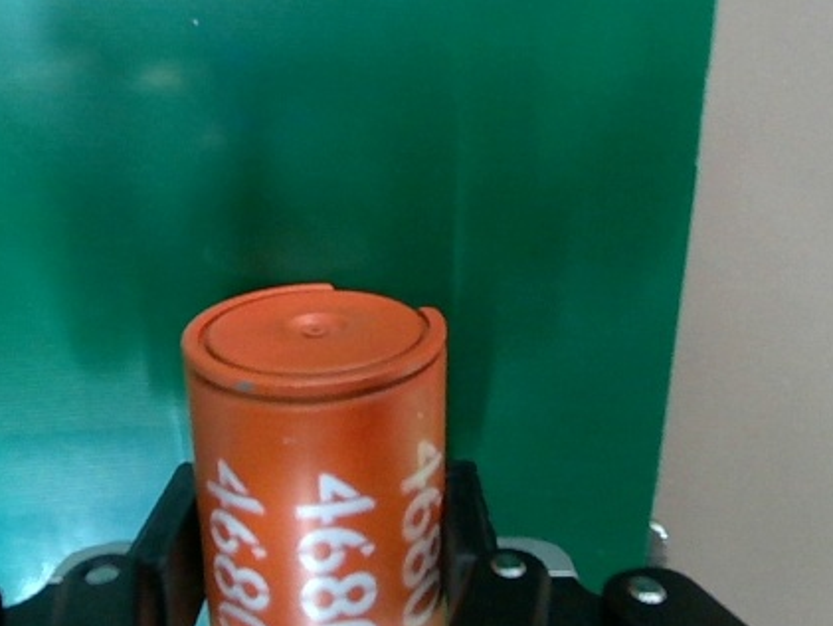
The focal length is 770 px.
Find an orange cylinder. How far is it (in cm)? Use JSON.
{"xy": [315, 381], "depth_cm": 11.4}
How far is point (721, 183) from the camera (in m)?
0.23
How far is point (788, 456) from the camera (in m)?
0.26
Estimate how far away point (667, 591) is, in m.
0.11
